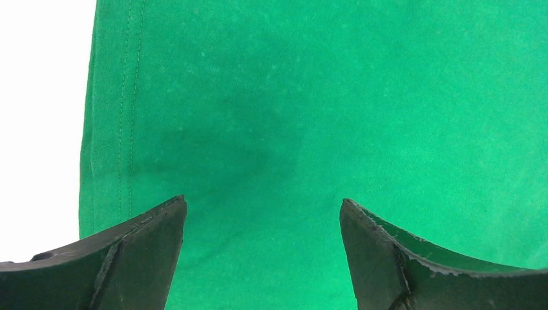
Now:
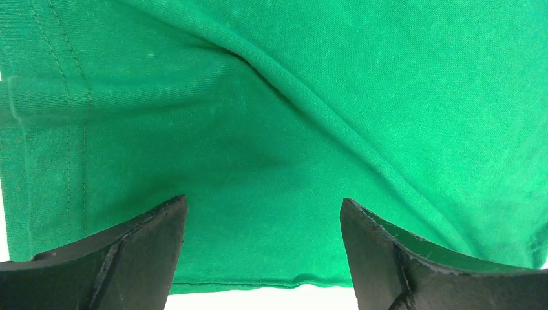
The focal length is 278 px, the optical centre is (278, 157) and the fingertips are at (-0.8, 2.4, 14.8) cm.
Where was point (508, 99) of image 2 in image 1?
[517, 123]
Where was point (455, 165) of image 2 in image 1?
[468, 183]
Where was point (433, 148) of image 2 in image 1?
[443, 167]
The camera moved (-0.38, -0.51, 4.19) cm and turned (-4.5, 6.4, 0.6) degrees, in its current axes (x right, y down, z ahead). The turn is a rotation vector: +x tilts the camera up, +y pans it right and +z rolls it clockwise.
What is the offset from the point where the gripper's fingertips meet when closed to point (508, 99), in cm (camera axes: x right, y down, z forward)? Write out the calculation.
Match in image 1: (517, 123)
Lens distortion: small
With the camera's turn undone = (517, 123) rotated by (4.5, -6.4, -0.6) degrees = (470, 102)
Disparity in x = 470 − 508 = -38 px
Pixels from centre = 470 − 278 = 192 px
Depth = (focal length × move right − pixels from centre × move ahead) / disparity = (278 × (-0.38) − 192 × 4.19) / (-38) = (-105.64 − 804.48) / (-38) = -910.12 / (-38) = 24.0 cm
Right of the camera ≈ 20.2 cm
Down from the camera ≈ -5.1 cm
From the fingertips = (right, down, depth) − fingertips = (20.2, -5.1, 24.0) − (-0.8, 2.4, 14.8) = (21.0, -7.5, 9.2) cm
Would closing now pinch that exact spot? no
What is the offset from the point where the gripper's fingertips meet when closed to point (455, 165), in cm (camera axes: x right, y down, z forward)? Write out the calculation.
Match in image 1: (468, 183)
Lens distortion: small
With the camera's turn undone = (468, 183) rotated by (4.5, -6.4, -0.6) degrees = (425, 158)
Disparity in x = 425 − 455 = -30 px
Pixels from centre = 425 − 278 = 147 px
Depth = (focal length × move right − pixels from centre × move ahead) / disparity = (278 × (-0.38) − 147 × 4.19) / (-30) = (-105.64 − 615.93) / (-30) = -721.57 / (-30) = 24.1 cm
Right of the camera ≈ 15.5 cm
Down from the camera ≈ 0.7 cm
From the fingertips = (right, down, depth) − fingertips = (15.5, 0.7, 24.1) − (-0.8, 2.4, 14.8) = (16.3, -1.7, 9.3) cm
Would closing now pinch that exact spot? no
